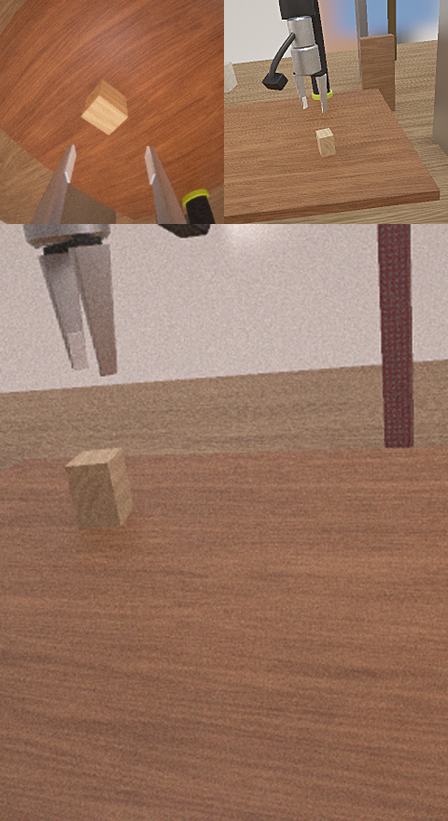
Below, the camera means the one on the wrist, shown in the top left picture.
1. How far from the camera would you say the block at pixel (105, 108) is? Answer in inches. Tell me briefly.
The estimated depth of the block at pixel (105, 108) from the camera is 7.7 inches.
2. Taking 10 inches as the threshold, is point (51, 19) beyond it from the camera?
nope
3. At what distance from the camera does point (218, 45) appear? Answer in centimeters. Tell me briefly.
The distance from the camera to point (218, 45) is 20.1 centimeters.
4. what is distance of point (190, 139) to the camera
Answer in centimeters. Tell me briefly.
Looking through the camera, point (190, 139) is about 29.6 centimeters away.
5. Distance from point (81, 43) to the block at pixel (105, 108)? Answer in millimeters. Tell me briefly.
The real-world distance between the block at pixel (105, 108) and point (81, 43) is approximately 100 millimeters.
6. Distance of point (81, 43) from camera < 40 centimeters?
yep
